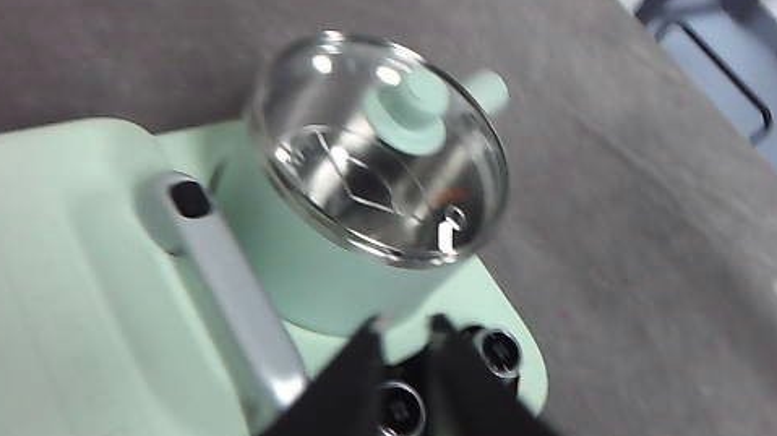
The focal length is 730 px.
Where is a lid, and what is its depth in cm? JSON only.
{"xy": [373, 148], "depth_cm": 39.6}
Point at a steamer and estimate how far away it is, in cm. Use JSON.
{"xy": [315, 258], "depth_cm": 37.1}
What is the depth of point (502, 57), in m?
0.79
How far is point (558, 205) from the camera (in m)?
0.68
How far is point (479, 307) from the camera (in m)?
0.48
